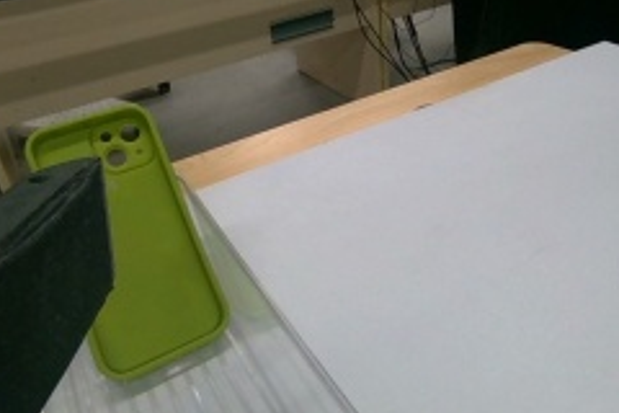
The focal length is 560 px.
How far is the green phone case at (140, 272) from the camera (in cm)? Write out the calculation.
Real span ≈ 15.2 cm
Opposite edges: (88, 118), (170, 360)
Span in the image = √((170 - 88)² + (360 - 118)²) = 256 px
Distance = focal length · real span / span in the image = 560 · 15.2 / 256 = 33.2 cm
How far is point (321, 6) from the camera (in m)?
1.655
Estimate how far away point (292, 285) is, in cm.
36.0
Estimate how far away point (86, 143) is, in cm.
34.2
